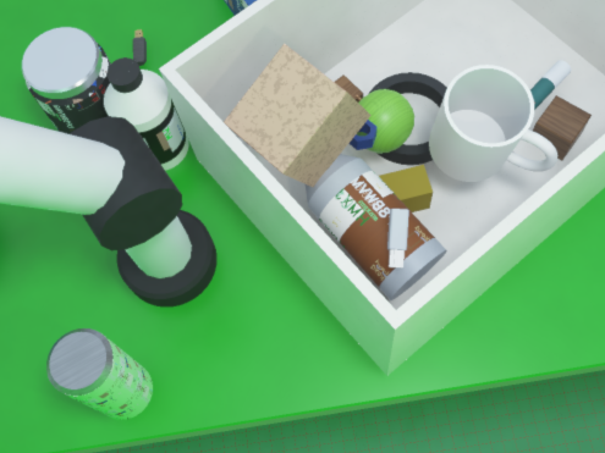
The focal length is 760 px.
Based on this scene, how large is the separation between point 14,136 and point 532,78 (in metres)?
0.56

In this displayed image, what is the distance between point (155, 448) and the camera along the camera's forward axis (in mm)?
1317

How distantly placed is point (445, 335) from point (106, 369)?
31.2cm

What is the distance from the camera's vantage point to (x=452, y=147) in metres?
0.66

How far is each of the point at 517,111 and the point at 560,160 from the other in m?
0.13

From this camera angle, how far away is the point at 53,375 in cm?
59.1

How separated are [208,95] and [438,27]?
11.54 inches

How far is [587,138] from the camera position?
78.2cm

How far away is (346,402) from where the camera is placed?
701 millimetres

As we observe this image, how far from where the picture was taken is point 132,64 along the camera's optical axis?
688 millimetres

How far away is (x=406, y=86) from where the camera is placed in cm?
80.3

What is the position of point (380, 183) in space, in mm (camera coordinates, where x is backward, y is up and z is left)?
(-689, 39, -71)

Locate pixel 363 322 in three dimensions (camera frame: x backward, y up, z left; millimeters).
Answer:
(-634, -80, -51)

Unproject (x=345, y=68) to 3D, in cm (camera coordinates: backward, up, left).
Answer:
(-83.4, 17.4, -4.7)

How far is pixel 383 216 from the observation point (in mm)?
668

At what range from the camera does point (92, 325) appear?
745 mm
